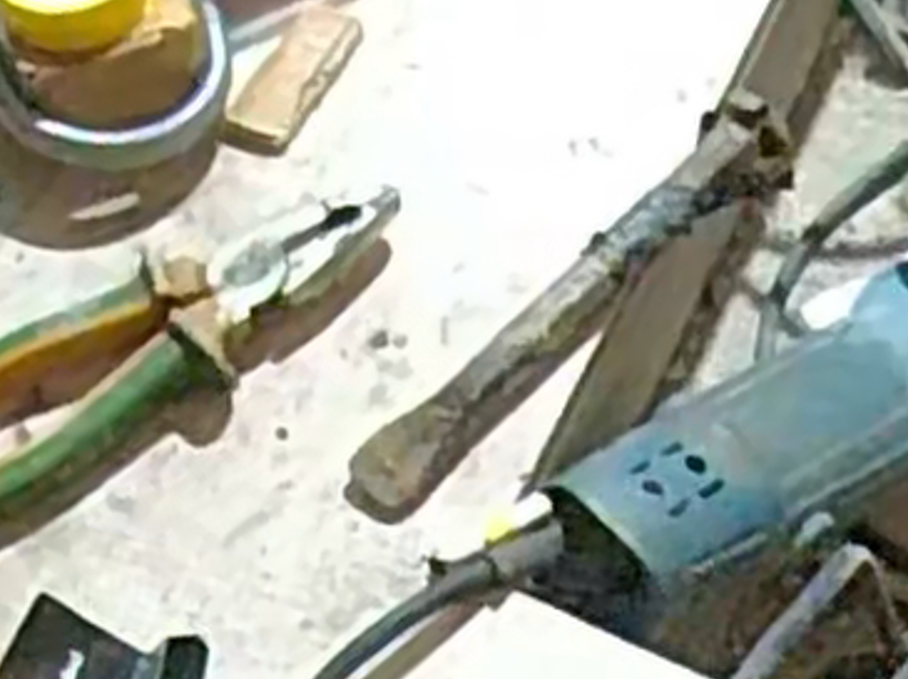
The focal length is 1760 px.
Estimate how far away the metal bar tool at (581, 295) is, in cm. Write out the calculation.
Opposite edges: (363, 513), (776, 122)
Real size across the line of sight ≈ 17.7 cm
Size in the image = √((776 - 363)² + (513 - 122)²) = 569 px
Distance from the camera = focal length · real size / size in the image = 1760 · 17.7 / 569 = 54.7 cm
